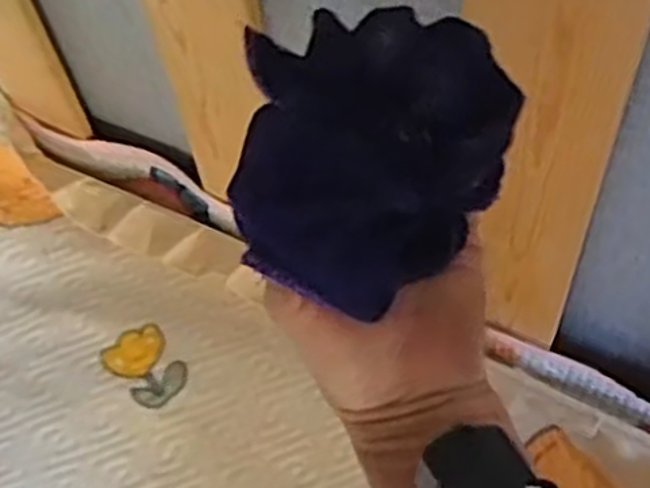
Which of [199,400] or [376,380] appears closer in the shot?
[376,380]

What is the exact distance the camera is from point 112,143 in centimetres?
91.5

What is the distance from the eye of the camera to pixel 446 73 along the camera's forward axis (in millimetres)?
329

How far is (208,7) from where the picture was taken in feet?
2.004

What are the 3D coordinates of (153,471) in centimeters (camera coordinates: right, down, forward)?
(-14.3, 18.8, 80.5)

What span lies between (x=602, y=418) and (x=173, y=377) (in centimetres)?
36.2

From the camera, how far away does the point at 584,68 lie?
18.84 inches

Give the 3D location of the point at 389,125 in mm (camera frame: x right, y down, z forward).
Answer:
(23, -42, 325)

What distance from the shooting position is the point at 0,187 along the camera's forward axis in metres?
0.932

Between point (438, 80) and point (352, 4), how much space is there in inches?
10.54

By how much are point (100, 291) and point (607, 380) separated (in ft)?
1.498

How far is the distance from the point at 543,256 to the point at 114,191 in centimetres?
42.7

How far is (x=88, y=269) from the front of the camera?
0.884 meters

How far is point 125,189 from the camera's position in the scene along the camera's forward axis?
892 millimetres

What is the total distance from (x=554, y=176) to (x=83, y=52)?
0.455 m

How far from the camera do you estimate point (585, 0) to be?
0.437 metres

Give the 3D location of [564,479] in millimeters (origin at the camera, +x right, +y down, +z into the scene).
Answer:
(202, 196, 796)

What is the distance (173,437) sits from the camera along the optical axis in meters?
0.813

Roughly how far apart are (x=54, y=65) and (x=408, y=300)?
58.7cm
